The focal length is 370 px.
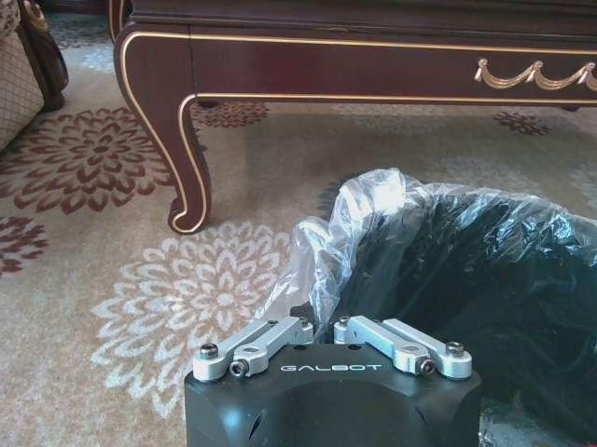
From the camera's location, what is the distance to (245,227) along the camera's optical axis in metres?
0.849

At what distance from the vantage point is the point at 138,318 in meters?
0.646

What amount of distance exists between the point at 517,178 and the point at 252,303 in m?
0.906

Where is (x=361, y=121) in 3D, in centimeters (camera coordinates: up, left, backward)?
(39.1, -22.2, -134.0)

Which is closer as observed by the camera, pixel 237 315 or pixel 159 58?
pixel 159 58

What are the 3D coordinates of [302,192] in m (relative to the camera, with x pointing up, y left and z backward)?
(0.096, -0.006, -0.973)

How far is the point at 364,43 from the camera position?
1.983 ft

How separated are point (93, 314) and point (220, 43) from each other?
509 mm

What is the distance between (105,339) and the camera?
61.0 centimetres

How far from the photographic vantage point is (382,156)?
1.149m

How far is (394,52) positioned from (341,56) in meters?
0.091

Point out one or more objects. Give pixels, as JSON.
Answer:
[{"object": "bin", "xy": [485, 280]}]

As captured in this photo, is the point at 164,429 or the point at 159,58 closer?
the point at 164,429

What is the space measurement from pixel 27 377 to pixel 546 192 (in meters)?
1.276

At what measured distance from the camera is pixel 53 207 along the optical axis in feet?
2.805

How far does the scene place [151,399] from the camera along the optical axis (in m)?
0.542

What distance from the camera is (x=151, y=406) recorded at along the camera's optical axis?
1.752ft

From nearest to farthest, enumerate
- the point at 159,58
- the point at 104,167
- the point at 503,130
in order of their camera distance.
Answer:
the point at 159,58 < the point at 104,167 < the point at 503,130
